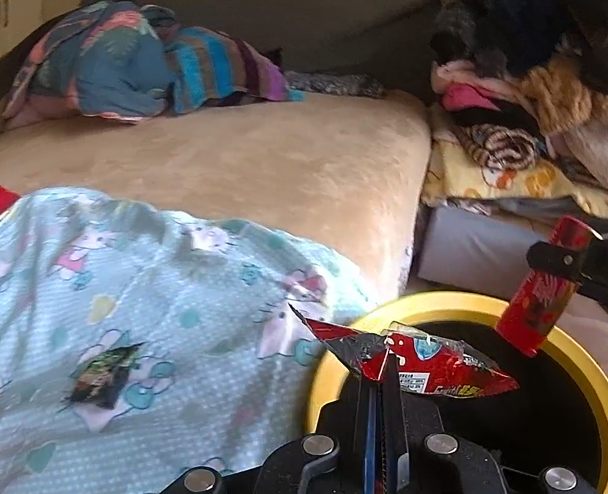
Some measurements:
range to the surface at <551, 359> ... 29.3cm
lens-to-surface at <528, 91> distance ... 77.9cm
depth at the surface at <266, 8> ... 140.5cm
